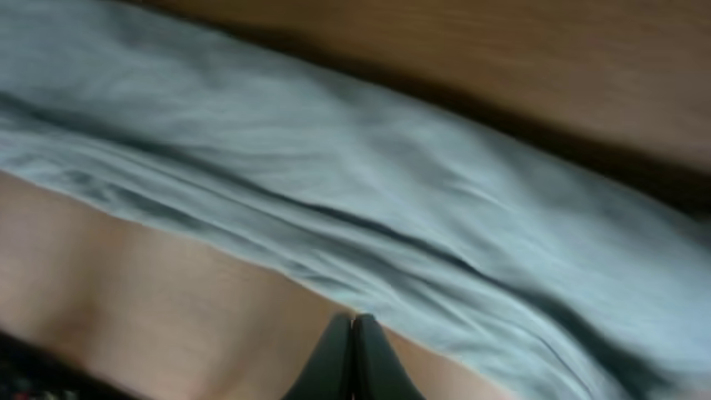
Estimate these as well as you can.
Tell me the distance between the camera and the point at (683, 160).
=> 137 millimeters
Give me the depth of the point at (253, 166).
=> 204 millimeters
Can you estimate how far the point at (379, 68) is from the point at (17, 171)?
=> 310 millimeters
